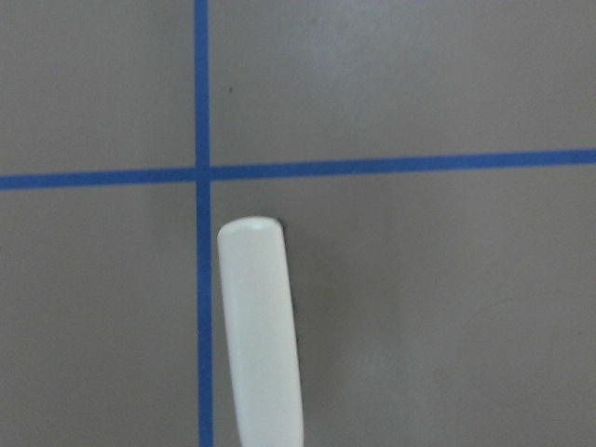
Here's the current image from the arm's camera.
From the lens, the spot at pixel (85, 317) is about 12.2 in away.
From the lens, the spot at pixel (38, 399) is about 12.2 in away.
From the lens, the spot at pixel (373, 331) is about 12.1 in away.
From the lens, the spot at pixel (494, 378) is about 11.9 in away.
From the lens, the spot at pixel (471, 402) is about 11.9 in away.
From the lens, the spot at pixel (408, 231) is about 12.2 in away.
